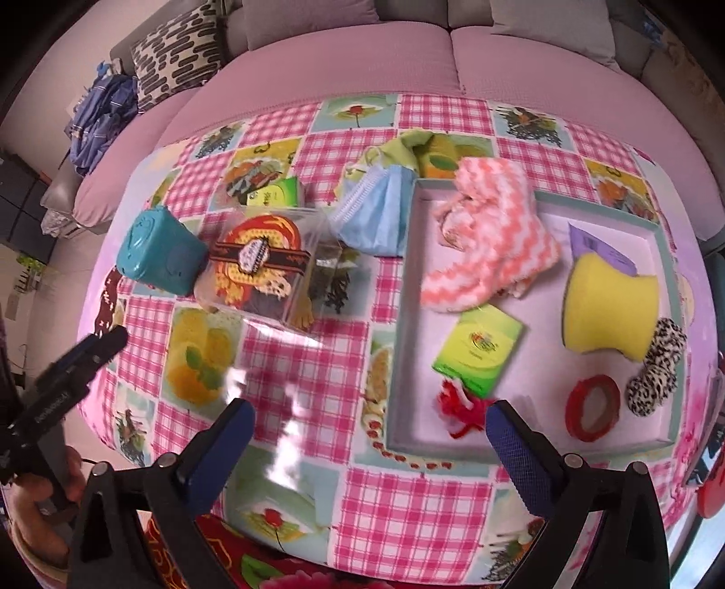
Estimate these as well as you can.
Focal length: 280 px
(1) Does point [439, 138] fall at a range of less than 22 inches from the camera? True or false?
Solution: true
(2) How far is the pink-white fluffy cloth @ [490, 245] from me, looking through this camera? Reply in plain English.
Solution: Its depth is about 6.7 inches.
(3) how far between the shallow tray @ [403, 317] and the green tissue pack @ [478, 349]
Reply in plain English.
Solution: Roughly 2.4 inches.
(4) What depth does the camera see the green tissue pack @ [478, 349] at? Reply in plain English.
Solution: Roughly 7.4 inches from the viewpoint.
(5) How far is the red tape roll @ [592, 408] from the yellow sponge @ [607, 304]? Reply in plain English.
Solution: ~3.7 inches
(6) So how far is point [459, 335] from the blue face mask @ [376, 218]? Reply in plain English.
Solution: approx 4.8 inches
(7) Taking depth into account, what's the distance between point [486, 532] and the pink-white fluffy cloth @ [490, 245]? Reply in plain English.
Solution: Looks like 9.1 inches.
